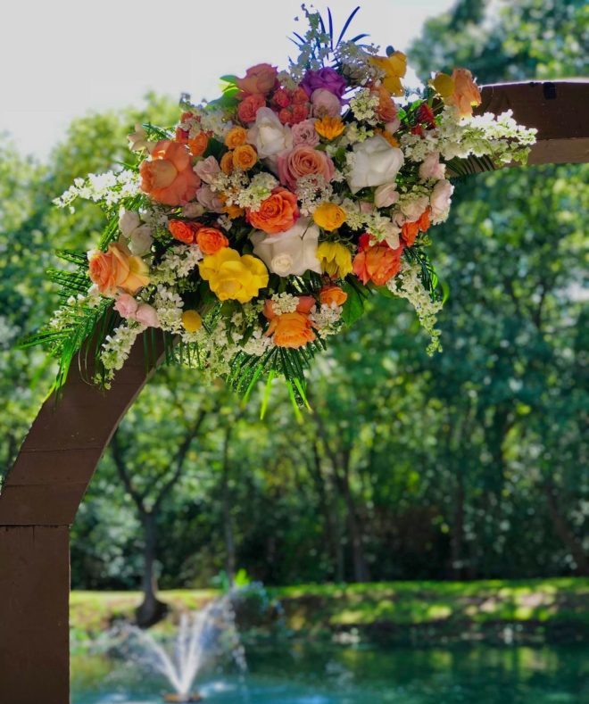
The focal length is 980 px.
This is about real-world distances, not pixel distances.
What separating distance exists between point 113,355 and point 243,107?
0.53 metres

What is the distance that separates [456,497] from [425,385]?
1819 mm

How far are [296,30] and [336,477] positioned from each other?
504 inches

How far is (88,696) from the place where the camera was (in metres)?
8.19

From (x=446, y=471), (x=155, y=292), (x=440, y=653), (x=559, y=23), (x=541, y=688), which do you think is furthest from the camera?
(x=446, y=471)

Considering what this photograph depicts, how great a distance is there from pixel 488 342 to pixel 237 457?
5.03 metres

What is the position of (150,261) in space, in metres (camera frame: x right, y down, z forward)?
(-0.27, -0.17, 1.85)

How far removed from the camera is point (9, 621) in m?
2.05

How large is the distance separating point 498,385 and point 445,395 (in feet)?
3.67

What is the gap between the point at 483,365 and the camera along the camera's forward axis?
11688mm

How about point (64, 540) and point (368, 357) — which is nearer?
point (64, 540)

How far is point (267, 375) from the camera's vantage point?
2.16 metres

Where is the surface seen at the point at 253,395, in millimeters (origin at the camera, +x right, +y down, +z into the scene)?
(-577, 609, 13586)

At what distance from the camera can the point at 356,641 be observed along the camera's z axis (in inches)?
420

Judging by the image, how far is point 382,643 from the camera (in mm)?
10445

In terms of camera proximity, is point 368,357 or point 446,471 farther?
point 446,471

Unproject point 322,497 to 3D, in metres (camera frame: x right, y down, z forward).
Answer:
(0.43, 2.23, 14.98)

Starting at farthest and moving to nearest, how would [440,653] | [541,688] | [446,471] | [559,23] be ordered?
[446,471] → [559,23] → [440,653] → [541,688]

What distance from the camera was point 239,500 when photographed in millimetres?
15359

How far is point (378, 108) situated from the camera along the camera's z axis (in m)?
1.83

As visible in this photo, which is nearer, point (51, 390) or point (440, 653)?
point (51, 390)

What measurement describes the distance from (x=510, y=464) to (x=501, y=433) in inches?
36.5

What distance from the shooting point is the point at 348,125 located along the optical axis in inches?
71.7
